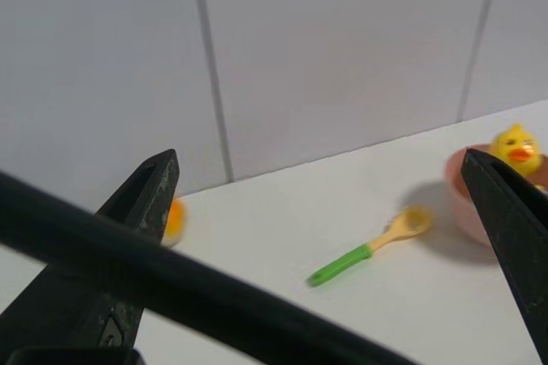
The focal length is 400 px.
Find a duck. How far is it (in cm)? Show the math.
Position in the image: (515, 150)
Opposite edges: (499, 134), (540, 165)
Apparent span = √((540 - 499)² + (165 - 134)²) = 51 px
Real span ≈ 5.3 cm
Depth = focal length · real span / apparent span = 400 · 5.3 / 51 = 41.6 cm
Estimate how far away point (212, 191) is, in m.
0.570
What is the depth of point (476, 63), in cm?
62.2
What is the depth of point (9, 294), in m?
0.437
